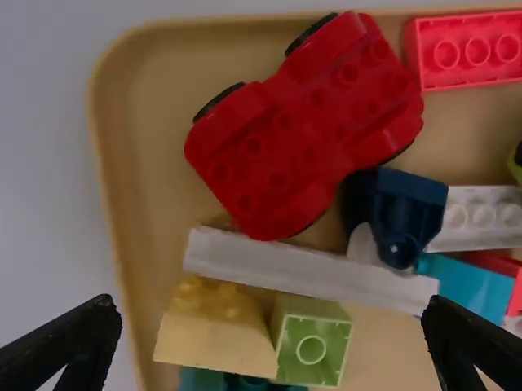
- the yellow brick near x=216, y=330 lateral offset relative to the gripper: left: 2 centimeters
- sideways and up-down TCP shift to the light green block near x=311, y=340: right: 2 centimeters; down: 4 centimeters
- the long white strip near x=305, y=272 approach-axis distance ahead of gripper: 3 centimeters
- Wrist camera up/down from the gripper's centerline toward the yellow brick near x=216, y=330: down
